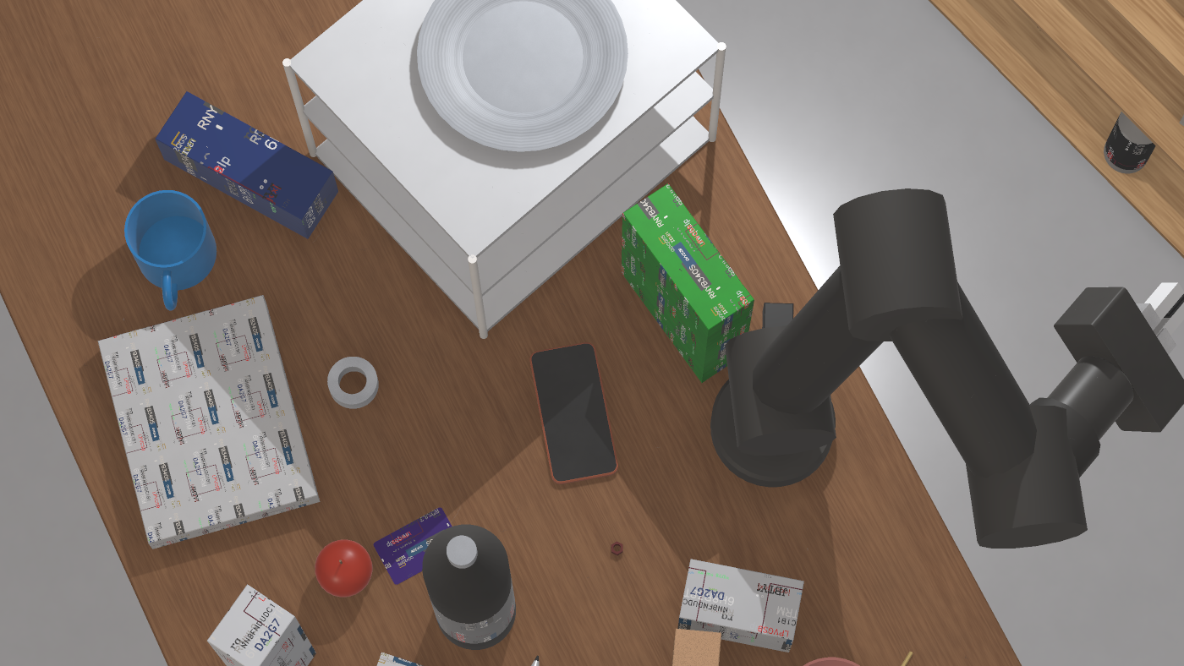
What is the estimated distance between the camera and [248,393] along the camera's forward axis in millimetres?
3022

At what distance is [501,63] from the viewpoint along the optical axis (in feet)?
9.411

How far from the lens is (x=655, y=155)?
10.252ft

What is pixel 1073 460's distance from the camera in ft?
8.417

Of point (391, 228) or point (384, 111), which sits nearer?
point (384, 111)

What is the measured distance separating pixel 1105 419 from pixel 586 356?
675mm

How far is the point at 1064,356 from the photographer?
3.760 m

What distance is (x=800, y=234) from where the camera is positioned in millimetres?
3813

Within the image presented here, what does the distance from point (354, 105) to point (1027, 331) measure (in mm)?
1269

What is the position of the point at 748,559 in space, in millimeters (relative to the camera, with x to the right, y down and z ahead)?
(173, 249, 2997)

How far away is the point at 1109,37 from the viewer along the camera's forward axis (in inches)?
143.89

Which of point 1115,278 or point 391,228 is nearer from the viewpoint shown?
point 391,228

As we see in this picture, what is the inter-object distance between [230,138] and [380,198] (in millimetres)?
184

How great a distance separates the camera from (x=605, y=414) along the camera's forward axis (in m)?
3.037

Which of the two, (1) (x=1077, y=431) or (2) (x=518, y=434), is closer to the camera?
(1) (x=1077, y=431)

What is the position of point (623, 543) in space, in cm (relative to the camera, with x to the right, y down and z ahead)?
(3.5, 23.2, 300.3)

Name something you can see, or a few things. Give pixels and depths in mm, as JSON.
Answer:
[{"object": "box", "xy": [247, 165], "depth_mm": 3059}]

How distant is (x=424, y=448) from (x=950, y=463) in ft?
3.153
